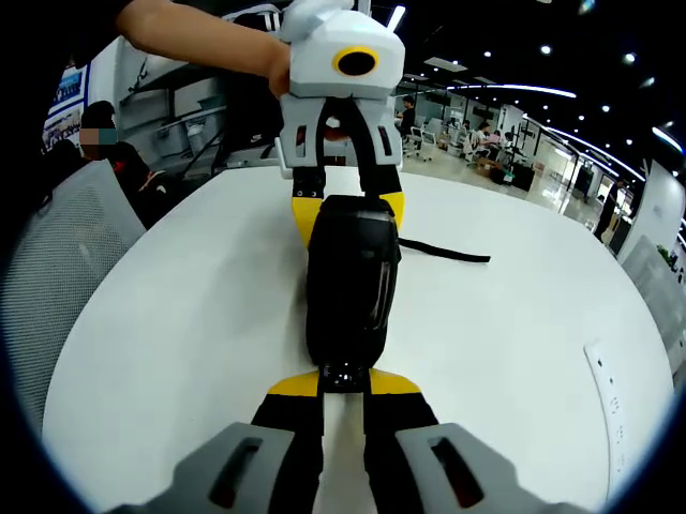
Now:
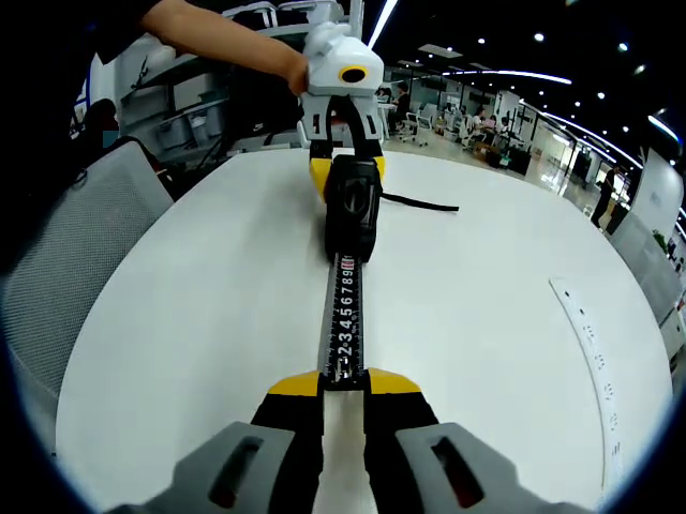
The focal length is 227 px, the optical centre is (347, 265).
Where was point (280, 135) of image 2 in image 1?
hidden
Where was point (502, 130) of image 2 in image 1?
[506, 145]
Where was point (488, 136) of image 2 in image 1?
[492, 152]
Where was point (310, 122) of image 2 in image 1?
[292, 139]
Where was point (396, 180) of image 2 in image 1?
[409, 212]
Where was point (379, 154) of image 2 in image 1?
[396, 189]
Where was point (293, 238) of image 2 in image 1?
[271, 308]
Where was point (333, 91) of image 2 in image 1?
[327, 90]
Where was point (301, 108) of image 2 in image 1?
[282, 118]
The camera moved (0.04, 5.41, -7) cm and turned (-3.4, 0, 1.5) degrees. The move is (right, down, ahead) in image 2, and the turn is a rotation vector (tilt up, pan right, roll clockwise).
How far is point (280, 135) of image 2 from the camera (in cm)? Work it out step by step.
Same point in image 1: hidden, so can't triangulate
Depth by eye ≈ 87.4 cm
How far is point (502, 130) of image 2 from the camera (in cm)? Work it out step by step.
Same point in image 1: (506, 145)
Lens distortion: too large to triangulate
Depth by eye ≈ 339.7 cm
